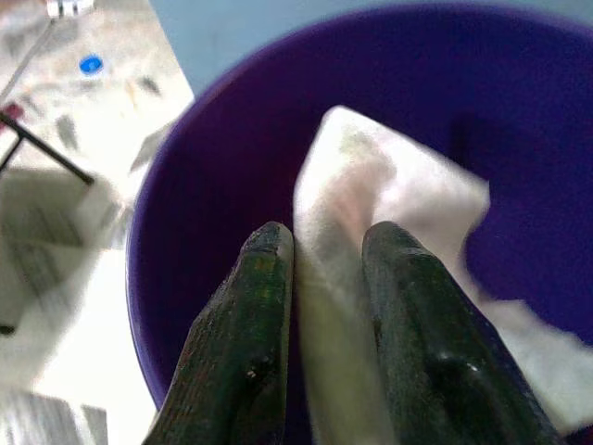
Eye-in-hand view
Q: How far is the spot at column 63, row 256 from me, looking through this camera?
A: 899 millimeters.
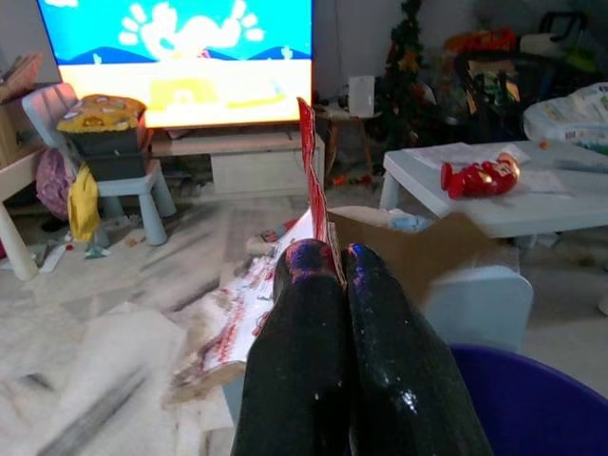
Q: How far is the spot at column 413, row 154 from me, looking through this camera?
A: 1236 millimeters.
